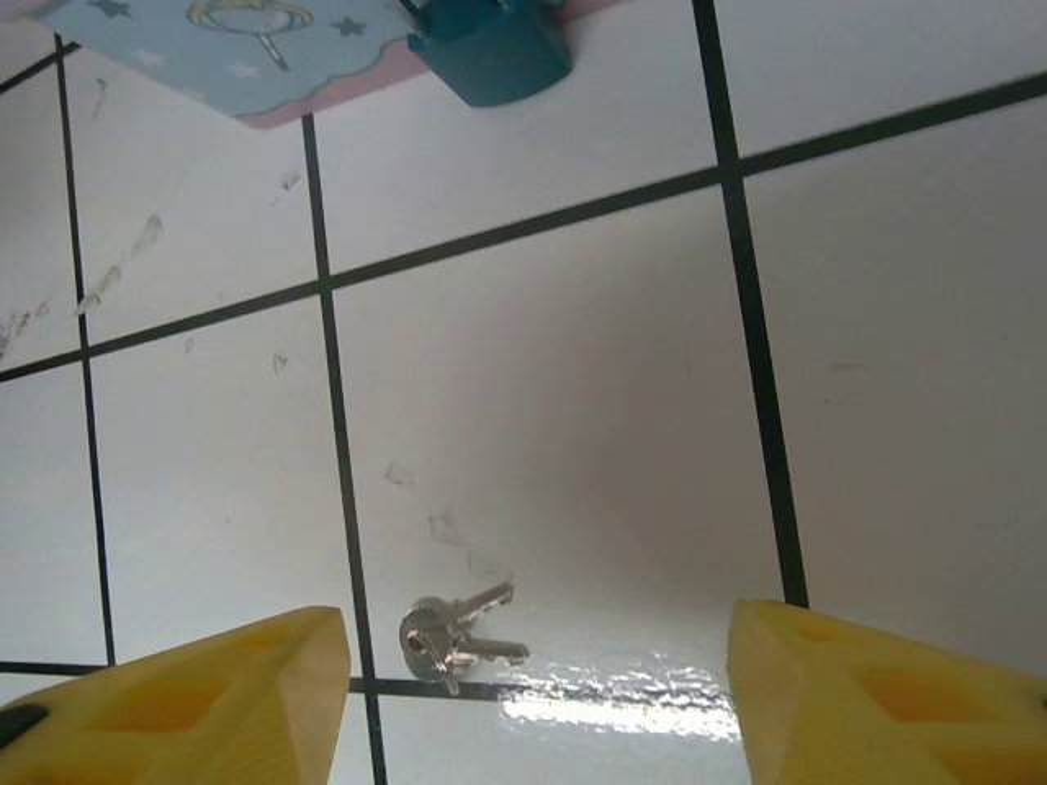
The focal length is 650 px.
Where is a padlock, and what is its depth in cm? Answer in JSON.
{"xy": [491, 49], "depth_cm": 12.2}
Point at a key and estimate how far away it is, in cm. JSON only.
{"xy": [450, 630], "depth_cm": 14.7}
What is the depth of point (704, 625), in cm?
12.3
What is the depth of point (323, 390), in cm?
16.3
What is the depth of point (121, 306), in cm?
19.7
